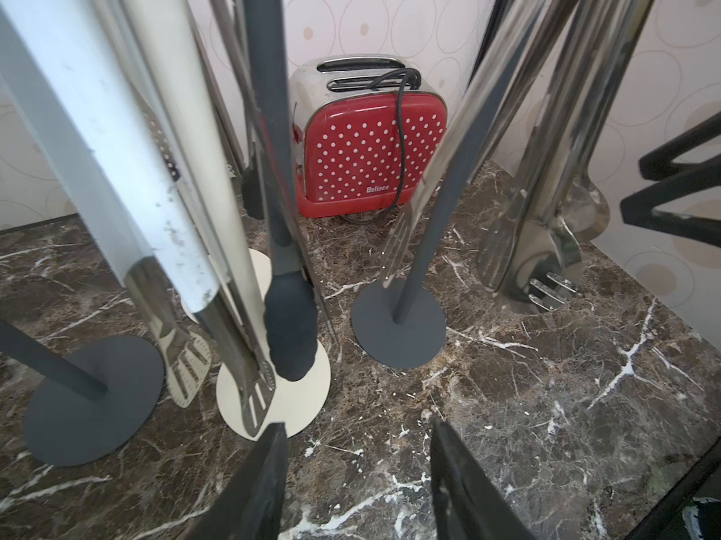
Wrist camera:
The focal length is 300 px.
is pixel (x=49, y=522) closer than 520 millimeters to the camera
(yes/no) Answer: yes
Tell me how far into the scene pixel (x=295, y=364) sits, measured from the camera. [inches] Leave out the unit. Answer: 8.2
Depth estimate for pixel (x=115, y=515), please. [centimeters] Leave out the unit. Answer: 29.3
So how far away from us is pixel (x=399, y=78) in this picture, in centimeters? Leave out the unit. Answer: 46.9
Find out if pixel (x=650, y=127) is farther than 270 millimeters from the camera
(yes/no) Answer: yes
